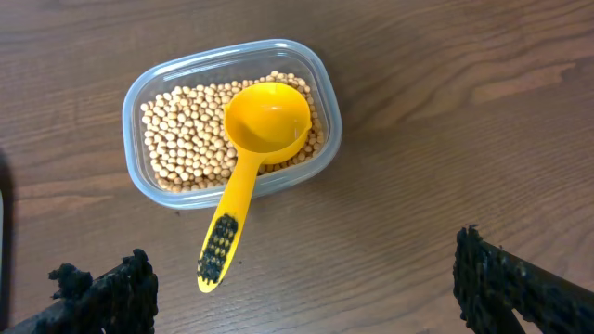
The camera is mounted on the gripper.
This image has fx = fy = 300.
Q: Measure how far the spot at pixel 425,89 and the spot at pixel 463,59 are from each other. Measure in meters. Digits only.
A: 0.058
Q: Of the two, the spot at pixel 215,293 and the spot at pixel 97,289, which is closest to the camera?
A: spot at pixel 97,289
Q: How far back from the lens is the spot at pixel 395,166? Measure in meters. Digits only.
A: 0.288
